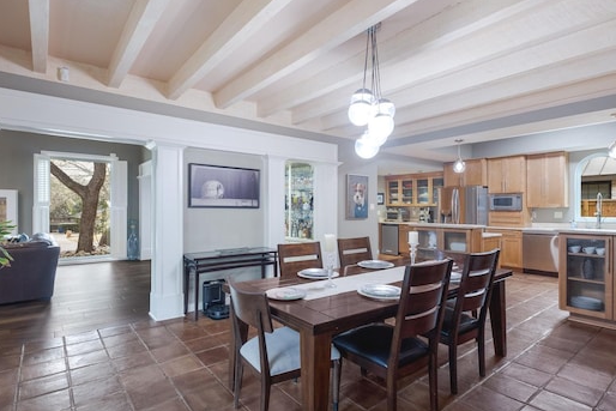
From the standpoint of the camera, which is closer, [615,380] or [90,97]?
[615,380]

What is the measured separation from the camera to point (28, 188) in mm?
6453

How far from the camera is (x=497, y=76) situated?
122 inches

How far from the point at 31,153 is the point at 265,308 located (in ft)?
24.0

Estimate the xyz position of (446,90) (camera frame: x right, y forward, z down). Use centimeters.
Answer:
(140, 348, -116)

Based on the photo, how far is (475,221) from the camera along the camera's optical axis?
21.8ft

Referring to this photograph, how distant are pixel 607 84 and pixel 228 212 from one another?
421 cm

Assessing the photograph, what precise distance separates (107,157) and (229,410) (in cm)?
696

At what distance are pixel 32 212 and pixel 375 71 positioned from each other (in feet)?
23.2

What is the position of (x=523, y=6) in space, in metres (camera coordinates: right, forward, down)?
(1.23, 1.99, -1.14)

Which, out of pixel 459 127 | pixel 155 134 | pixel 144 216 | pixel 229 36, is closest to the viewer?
pixel 229 36

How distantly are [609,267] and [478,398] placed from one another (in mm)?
2466

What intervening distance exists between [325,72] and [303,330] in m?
2.52

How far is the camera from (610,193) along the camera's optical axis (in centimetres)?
578

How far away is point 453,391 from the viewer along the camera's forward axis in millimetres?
2250

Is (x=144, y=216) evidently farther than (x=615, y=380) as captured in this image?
Yes

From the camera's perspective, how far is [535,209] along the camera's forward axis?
6.62 metres

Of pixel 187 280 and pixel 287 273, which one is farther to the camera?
pixel 187 280

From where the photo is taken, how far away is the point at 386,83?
3.27 m

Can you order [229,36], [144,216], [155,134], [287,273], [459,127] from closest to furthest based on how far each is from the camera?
1. [229,36]
2. [287,273]
3. [155,134]
4. [459,127]
5. [144,216]

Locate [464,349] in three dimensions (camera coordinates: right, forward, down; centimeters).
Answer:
(138, 301, 128)

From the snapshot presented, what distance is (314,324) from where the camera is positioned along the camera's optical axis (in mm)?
1558

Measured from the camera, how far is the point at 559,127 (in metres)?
4.33
